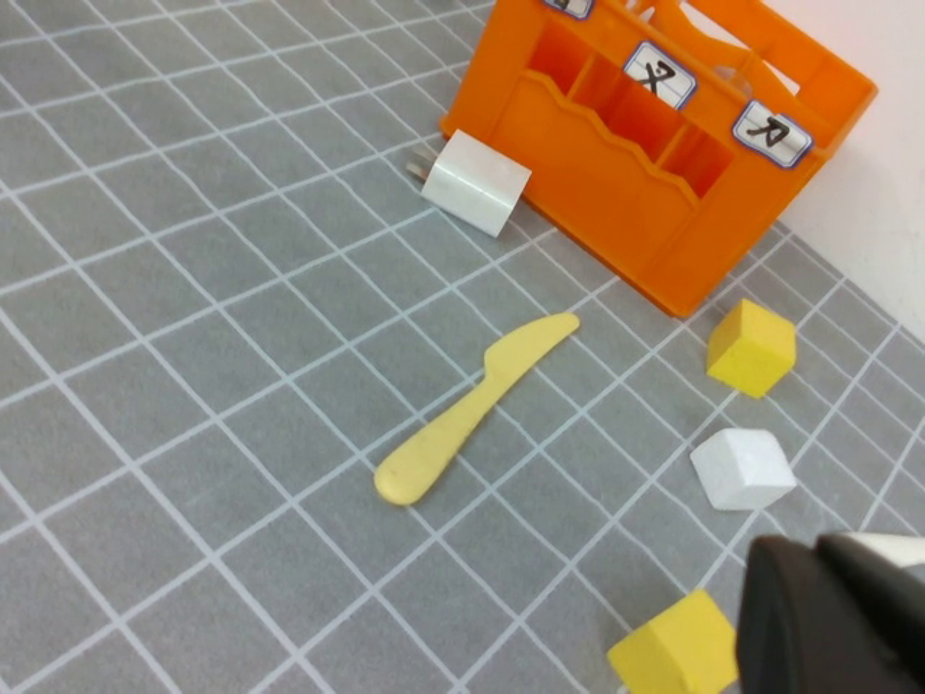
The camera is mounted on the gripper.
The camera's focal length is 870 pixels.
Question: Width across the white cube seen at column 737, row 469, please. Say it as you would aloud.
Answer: Forty-two millimetres

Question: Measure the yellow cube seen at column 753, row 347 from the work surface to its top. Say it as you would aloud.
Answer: Thirty-five millimetres

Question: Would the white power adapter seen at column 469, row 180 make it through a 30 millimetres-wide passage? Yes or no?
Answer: No

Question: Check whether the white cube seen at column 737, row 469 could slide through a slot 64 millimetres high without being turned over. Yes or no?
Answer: Yes

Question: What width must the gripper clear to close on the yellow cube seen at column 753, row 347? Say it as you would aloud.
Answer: Forty-eight millimetres

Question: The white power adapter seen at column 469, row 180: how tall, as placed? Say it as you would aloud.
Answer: Twenty-seven millimetres

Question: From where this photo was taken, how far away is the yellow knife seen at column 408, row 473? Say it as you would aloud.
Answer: Three hundred fifty-nine millimetres

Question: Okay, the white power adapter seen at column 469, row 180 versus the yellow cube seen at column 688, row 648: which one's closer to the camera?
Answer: The yellow cube

